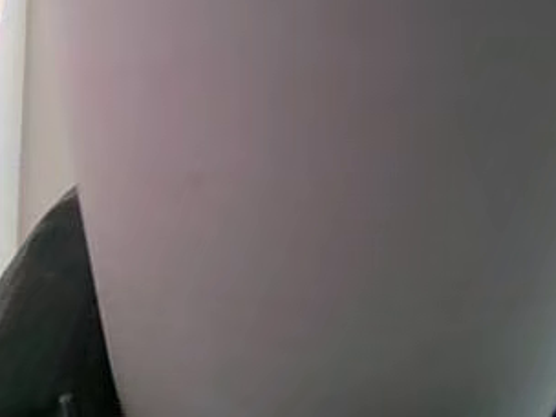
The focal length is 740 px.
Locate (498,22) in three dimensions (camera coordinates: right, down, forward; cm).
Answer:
(1.4, -1.2, 4.6)

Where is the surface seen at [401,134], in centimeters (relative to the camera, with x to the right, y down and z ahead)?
(0.8, -0.5, 5.2)

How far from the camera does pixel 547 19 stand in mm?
46

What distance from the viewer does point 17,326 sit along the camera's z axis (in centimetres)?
6.1

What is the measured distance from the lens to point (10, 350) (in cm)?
6.0

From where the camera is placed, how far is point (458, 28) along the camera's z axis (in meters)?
0.05

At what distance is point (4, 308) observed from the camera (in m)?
0.06

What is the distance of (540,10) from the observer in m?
0.05

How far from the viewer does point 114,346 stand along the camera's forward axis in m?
0.06

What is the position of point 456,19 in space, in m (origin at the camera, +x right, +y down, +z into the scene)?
(0.011, -0.012, 0.046)

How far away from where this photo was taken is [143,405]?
63 mm

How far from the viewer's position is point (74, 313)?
6.2 cm
